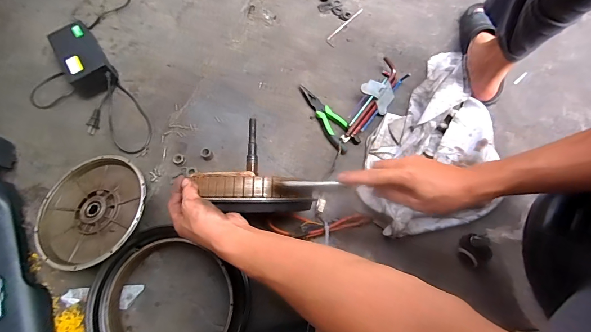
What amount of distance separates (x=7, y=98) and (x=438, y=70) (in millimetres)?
995

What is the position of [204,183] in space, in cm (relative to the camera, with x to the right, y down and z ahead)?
(-13.2, 2.5, 45.2)

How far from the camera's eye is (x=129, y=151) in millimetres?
677

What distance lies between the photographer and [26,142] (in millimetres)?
677

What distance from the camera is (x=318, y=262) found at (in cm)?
32.2

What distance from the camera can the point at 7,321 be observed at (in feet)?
1.751

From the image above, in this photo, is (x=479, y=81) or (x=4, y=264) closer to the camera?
(x=4, y=264)

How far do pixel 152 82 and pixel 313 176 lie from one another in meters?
0.441

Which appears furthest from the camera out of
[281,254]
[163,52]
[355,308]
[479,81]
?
[163,52]

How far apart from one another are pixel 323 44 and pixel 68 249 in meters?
0.698

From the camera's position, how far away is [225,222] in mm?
404

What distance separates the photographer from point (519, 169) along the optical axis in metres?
0.371

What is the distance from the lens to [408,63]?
30.16 inches

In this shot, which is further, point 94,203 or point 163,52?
point 163,52

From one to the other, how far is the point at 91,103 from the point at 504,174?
79.4cm

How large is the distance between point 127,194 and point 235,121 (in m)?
0.265

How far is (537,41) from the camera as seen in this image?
0.537 metres

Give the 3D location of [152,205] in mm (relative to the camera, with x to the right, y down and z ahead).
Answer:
(-296, 81, 645)

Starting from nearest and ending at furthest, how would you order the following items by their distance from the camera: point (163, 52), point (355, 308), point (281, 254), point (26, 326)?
point (355, 308) → point (281, 254) → point (26, 326) → point (163, 52)

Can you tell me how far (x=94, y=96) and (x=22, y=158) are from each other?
19.4 centimetres

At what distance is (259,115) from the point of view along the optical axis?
27.97 inches

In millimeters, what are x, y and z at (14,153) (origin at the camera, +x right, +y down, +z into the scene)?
(-585, -25, 650)

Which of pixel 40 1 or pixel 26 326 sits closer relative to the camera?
pixel 26 326
